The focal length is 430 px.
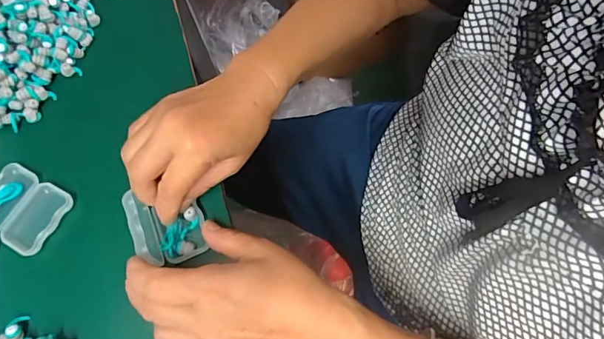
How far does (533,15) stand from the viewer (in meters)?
0.234

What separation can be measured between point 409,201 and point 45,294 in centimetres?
30.8

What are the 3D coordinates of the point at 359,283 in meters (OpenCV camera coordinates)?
(0.064, 0.127, 0.489)

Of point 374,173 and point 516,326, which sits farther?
point 374,173

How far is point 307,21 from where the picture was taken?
0.342 meters

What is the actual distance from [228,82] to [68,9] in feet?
0.777

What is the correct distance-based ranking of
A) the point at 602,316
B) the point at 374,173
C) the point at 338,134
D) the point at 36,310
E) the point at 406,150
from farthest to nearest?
the point at 338,134 → the point at 374,173 → the point at 406,150 → the point at 36,310 → the point at 602,316

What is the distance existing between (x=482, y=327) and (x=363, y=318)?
9.5 cm

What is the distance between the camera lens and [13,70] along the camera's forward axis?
0.388m

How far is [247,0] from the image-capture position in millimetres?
918

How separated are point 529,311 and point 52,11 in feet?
1.573

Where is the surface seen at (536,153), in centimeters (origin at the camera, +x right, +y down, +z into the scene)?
(13.5, -1.0, 25.0)

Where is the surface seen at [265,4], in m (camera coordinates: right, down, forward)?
(-0.077, -0.346, 0.873)

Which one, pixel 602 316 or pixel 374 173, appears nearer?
pixel 602 316

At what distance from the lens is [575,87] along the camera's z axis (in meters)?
0.212

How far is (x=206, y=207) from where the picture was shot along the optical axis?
33.7 cm

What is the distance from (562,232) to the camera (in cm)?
23.9

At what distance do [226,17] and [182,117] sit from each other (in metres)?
0.687

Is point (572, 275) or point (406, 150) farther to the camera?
point (406, 150)

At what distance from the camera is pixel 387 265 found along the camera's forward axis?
40.6 centimetres

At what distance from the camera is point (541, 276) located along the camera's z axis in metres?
0.256

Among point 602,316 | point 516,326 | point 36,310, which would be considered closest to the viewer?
point 602,316

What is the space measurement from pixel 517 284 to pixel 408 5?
0.265m
